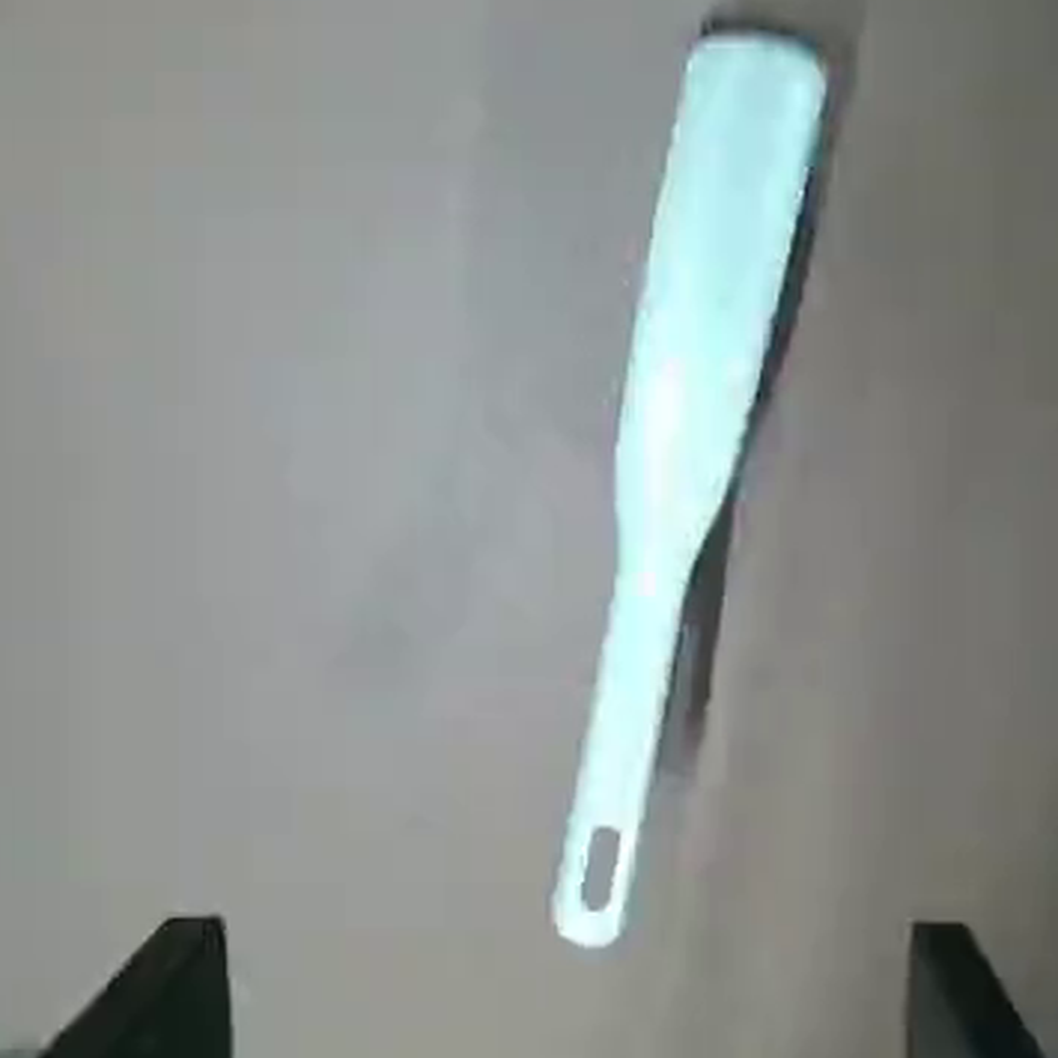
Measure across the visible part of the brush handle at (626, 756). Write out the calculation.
Actual size ≈ 2.4 cm
Opposite edges: (585, 748), (655, 762)
Apparent size = √((655 − 585)² + (762 − 748)²) = 71 px
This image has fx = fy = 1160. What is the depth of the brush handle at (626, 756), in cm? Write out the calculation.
Depth = focal length × actual size ÷ apparent size = 1160 × 2.4 ÷ 71 = 39.2 cm
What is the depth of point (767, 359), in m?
0.379
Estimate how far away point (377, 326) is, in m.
0.388
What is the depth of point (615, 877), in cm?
39.3
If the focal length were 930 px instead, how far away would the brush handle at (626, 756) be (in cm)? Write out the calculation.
Depth = focal length × actual size ÷ apparent size = 930 × 2.4 ÷ 71 = 31.4 cm
